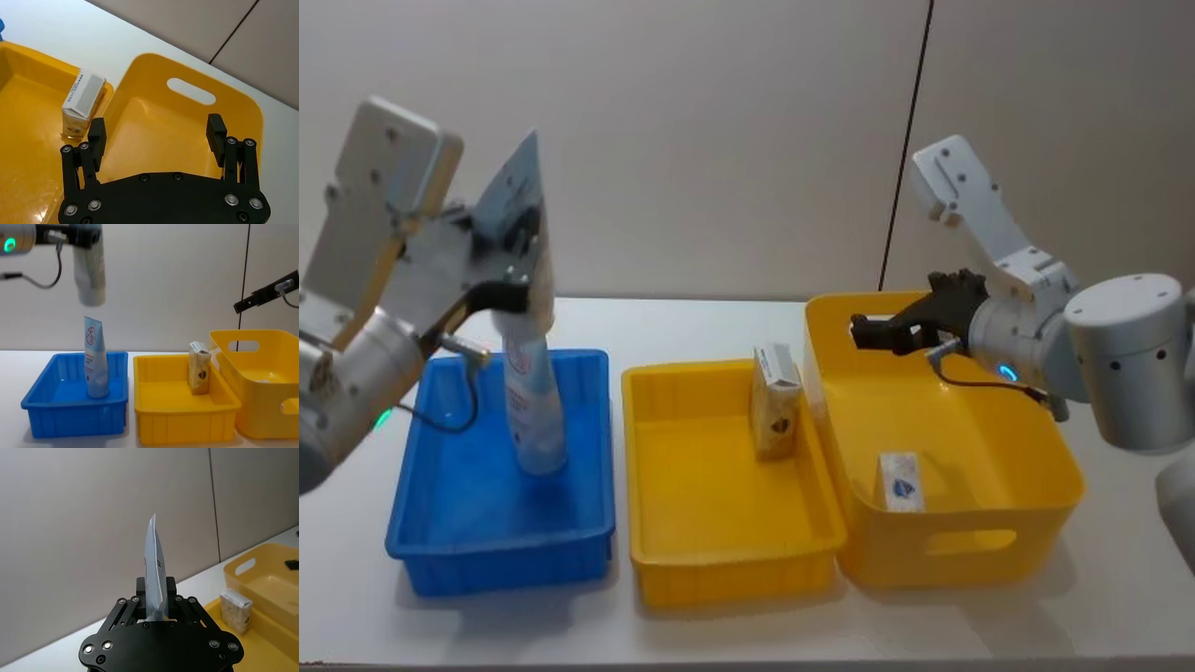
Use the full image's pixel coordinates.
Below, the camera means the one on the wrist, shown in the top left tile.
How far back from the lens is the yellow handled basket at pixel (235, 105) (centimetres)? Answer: It's about 33.6 cm away.
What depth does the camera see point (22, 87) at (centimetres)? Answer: Maybe 36.5 cm.
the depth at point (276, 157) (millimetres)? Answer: 434 mm or so.
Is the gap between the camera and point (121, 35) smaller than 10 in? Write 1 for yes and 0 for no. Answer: 0
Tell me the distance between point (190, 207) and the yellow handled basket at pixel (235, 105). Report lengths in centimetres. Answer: The distance is about 25.5 cm.
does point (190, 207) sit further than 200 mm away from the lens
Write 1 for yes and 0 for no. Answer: 0
